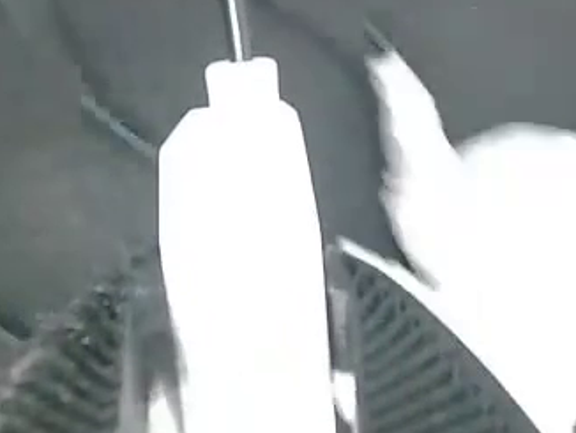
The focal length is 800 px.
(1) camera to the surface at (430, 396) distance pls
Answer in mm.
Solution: Somewhere near 99 mm.
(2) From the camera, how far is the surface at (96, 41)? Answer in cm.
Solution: It's 18.4 cm away.
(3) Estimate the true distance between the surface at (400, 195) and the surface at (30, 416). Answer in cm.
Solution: Around 13.3 cm, point to point.
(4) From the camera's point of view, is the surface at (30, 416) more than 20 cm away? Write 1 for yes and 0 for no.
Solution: 0
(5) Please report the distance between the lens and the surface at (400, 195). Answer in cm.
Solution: Roughly 21.0 cm.
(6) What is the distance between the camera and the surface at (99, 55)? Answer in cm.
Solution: Looks like 18.6 cm.
